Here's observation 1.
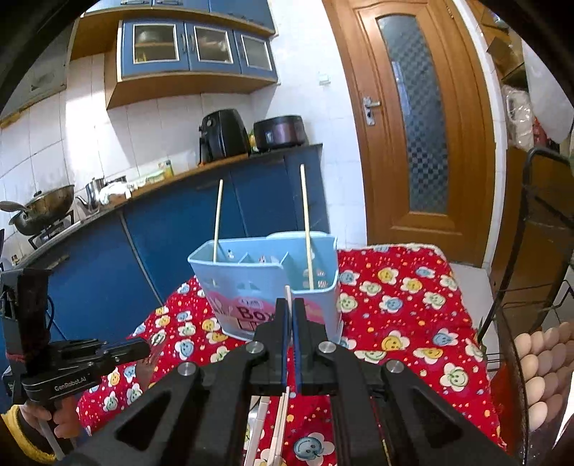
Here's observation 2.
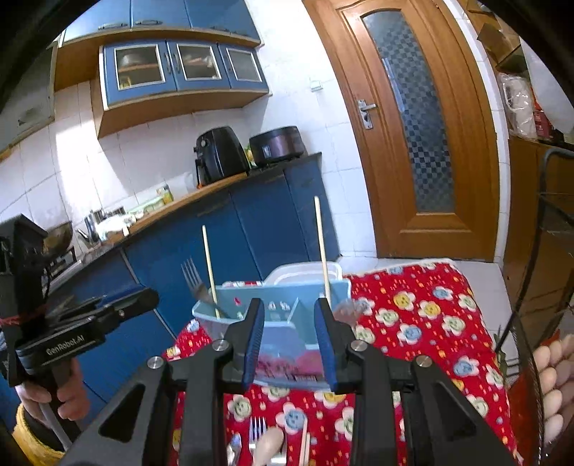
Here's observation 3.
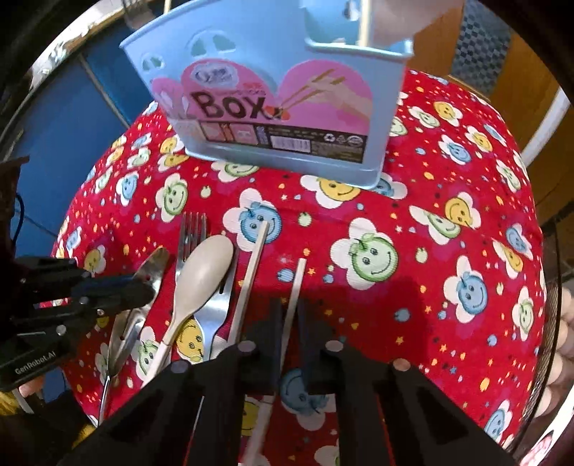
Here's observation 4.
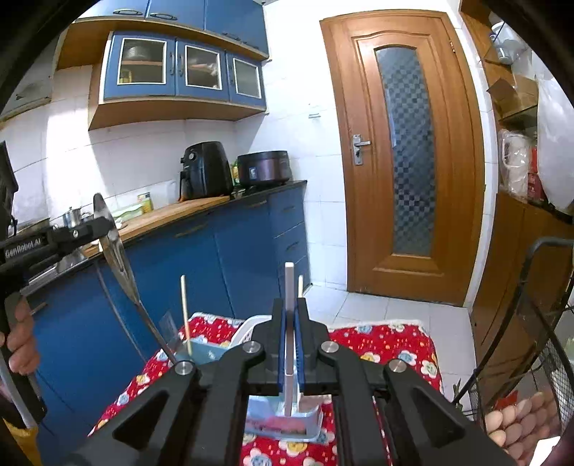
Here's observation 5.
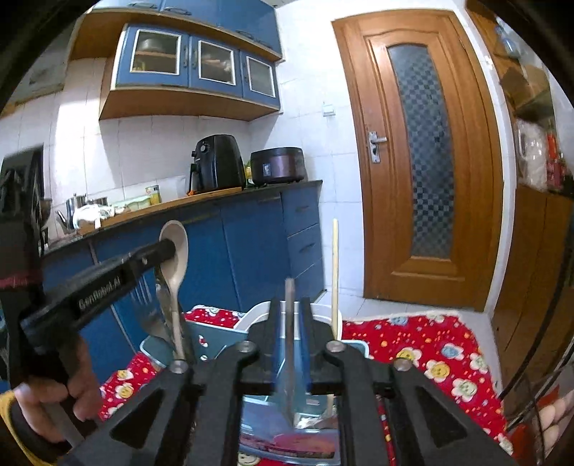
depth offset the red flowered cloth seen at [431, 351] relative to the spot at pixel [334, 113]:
-891 mm.
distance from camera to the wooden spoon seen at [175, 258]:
183 mm.
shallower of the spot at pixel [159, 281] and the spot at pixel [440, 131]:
The spot at pixel [159, 281].
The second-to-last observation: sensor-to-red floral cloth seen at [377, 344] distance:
382 mm.
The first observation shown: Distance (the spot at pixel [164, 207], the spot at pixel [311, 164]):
988 mm.
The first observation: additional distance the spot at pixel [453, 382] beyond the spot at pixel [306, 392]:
93 mm.
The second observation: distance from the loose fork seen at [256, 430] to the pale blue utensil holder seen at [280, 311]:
166 mm.
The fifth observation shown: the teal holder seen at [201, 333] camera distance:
198 mm.
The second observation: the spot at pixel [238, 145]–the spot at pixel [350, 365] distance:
1185 mm.
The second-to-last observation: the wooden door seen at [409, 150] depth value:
1005 mm.
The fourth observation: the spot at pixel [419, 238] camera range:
1161 mm.
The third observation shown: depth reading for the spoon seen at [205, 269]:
126 mm.
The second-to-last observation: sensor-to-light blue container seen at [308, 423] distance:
204 mm.
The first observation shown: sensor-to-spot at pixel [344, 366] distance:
70 mm.
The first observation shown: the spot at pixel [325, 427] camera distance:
168 mm.
